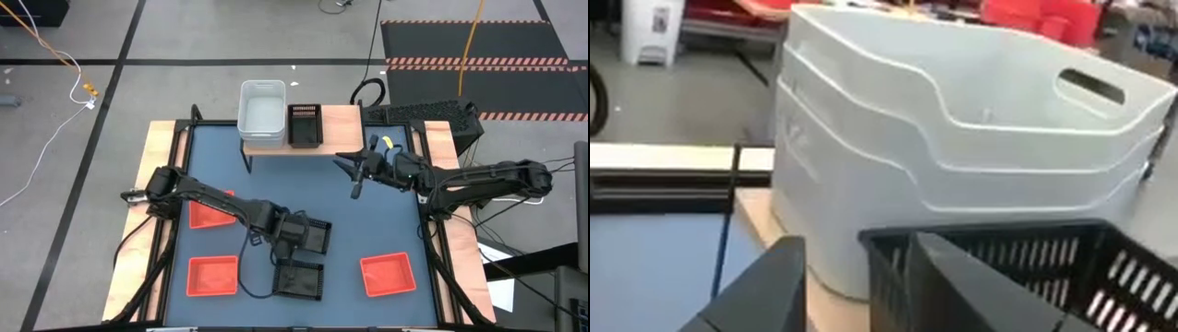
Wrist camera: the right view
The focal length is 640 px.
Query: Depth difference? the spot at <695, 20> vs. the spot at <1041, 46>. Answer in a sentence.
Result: The difference in camera distance, the spot at <695, 20> minus the spot at <1041, 46>, is 130.7 inches.
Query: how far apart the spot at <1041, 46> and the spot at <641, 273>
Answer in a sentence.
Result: A straight line from the spot at <1041, 46> to the spot at <641, 273> would be 14.8 inches long.
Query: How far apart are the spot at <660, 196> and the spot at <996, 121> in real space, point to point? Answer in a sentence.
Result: distance from the spot at <660, 196> to the spot at <996, 121> is roughly 14.5 inches
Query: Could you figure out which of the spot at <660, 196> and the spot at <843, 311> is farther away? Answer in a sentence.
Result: Checking the spot at <660, 196> against the spot at <843, 311>, the farther from the camera turns out to be the spot at <660, 196>.
